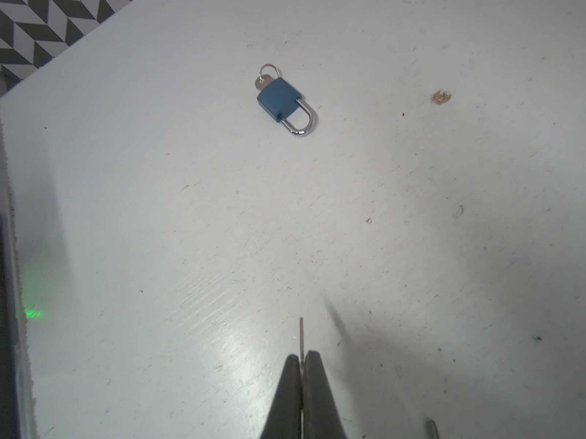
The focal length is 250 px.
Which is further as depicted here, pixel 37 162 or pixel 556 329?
pixel 37 162

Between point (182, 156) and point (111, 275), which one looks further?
point (182, 156)

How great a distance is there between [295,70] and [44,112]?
0.881 feet

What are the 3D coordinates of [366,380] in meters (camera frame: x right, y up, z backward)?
(0.038, -0.077, -0.121)

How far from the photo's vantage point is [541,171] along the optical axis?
0.453ft

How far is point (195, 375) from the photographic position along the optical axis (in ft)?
0.46

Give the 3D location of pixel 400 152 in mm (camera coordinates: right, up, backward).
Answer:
(70, 41, -161)

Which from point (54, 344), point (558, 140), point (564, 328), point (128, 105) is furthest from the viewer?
point (128, 105)

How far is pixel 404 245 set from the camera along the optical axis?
140 millimetres

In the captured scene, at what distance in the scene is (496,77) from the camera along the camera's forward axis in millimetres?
165

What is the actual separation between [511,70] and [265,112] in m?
0.17

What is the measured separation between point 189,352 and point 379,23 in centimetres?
26.7

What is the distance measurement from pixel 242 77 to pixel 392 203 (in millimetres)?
163

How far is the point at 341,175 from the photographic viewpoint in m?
0.16

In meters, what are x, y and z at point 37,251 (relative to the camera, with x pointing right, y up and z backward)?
(-0.209, -0.025, -0.200)

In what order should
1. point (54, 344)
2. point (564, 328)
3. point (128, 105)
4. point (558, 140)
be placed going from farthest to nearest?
point (128, 105), point (54, 344), point (558, 140), point (564, 328)

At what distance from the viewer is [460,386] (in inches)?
4.41

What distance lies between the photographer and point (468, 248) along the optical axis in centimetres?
13.2

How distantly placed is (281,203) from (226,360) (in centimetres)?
9.7

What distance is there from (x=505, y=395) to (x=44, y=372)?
273 millimetres

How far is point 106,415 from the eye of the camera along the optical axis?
143 mm

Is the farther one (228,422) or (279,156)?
(279,156)

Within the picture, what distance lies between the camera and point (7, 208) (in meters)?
0.23
